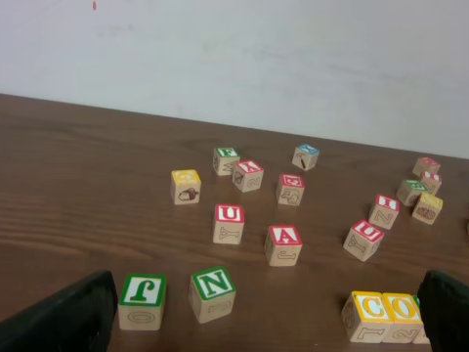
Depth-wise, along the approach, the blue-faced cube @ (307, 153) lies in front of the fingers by 0.401 metres.
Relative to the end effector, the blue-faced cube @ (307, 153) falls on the right.
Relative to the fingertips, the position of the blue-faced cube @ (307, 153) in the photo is higher.
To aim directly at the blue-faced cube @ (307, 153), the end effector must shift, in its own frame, down.
